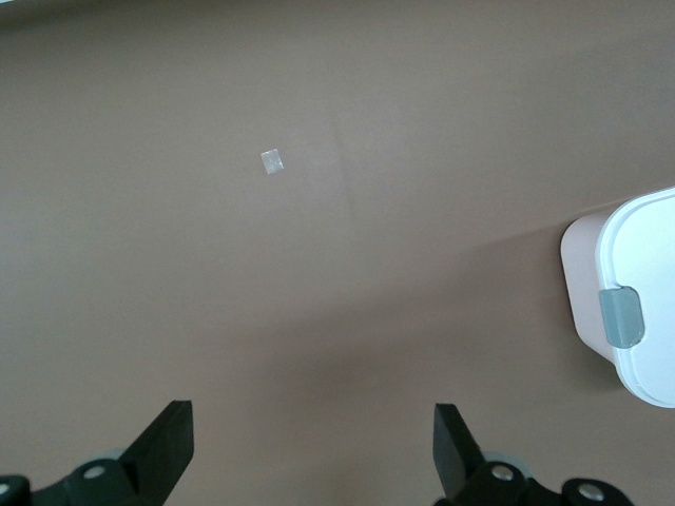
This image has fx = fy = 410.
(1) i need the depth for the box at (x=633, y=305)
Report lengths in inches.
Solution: ~16.9 inches.
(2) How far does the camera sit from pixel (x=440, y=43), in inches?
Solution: ~21.5 inches.
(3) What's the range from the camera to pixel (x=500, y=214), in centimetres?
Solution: ~56.8 centimetres.
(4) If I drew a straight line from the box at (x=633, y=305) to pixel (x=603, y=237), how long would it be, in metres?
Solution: ~0.078 metres.
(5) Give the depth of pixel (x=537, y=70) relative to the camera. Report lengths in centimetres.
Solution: ~54.8 centimetres.
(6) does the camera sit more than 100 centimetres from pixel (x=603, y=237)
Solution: Nope.
